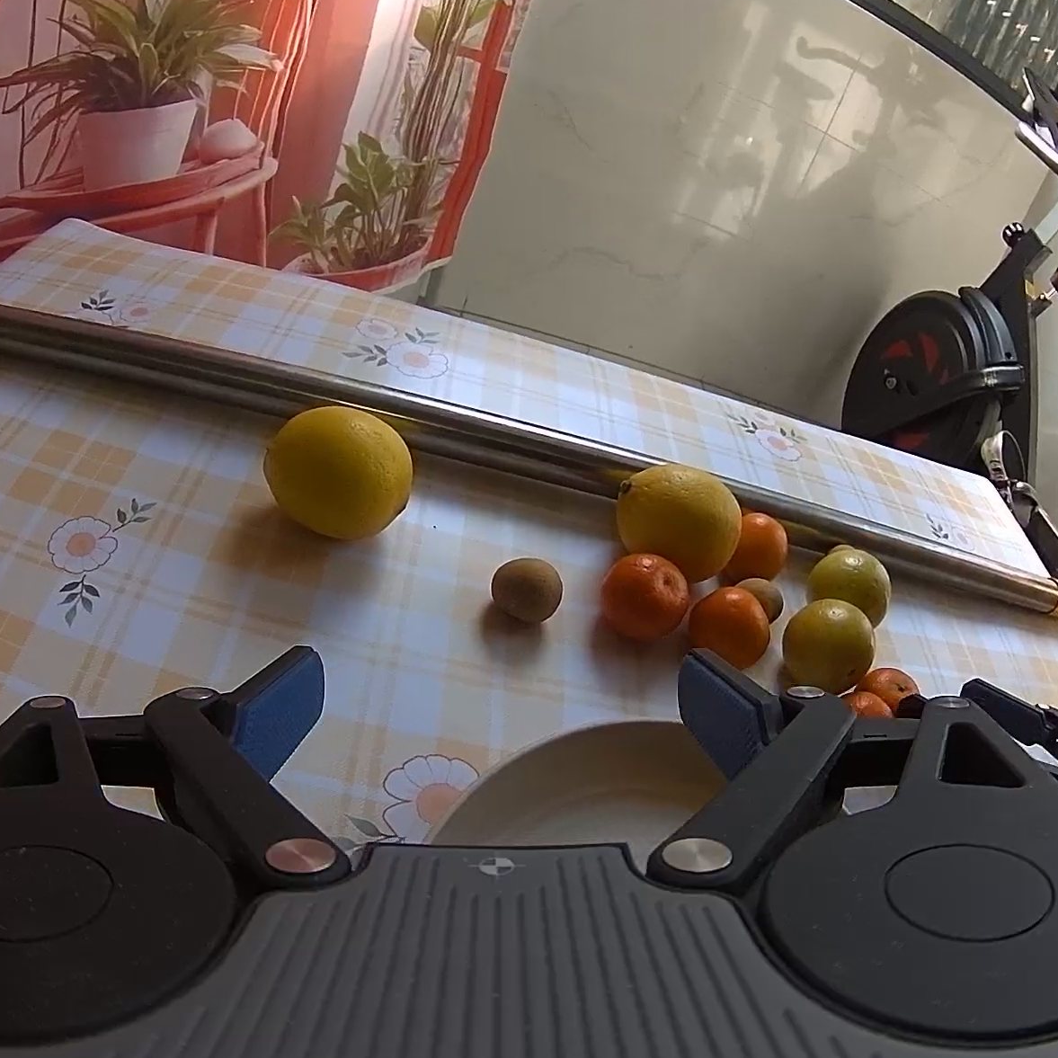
If some code reports x(the small brown fruit at (526,589)) > x(the lemon) for this photo, which way across the image, right or left, does its x-axis run? Answer: Right.
If you edit the photo so the small brown fruit at (526,589) and the lemon trade places, would the small brown fruit at (526,589) then be on the left or right of the lemon? Answer: Left.
Would the lemon fit inside a box that only just holds the small brown fruit at (526,589)? Answer: No.
